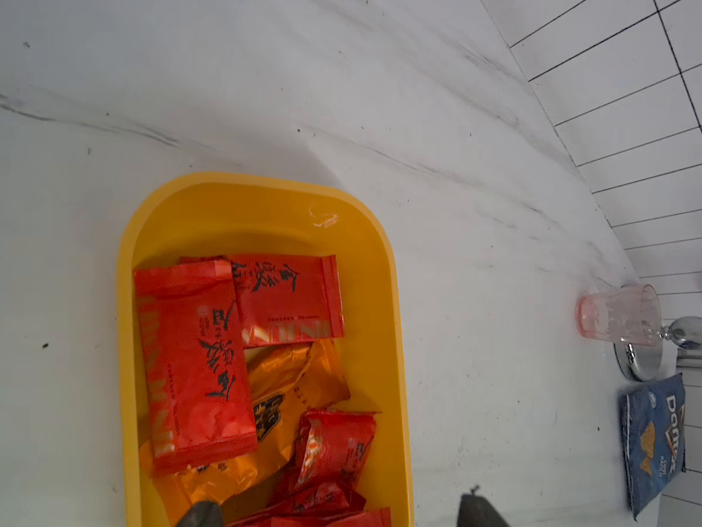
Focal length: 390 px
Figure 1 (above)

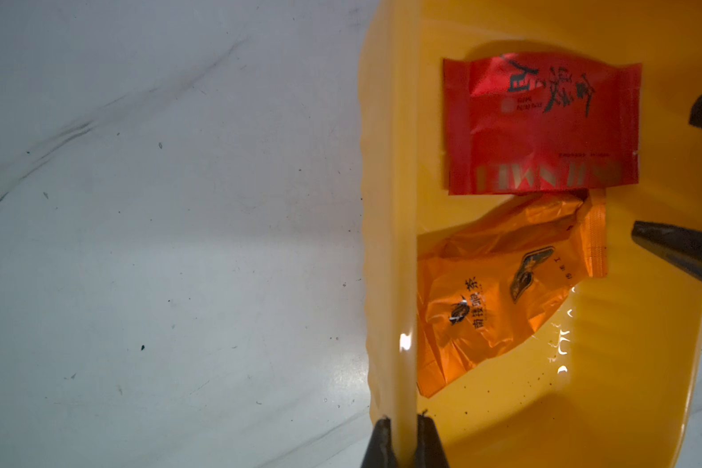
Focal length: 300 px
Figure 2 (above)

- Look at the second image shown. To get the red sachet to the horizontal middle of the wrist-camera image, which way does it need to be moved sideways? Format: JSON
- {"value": "left"}
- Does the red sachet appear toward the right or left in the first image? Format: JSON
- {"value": "left"}
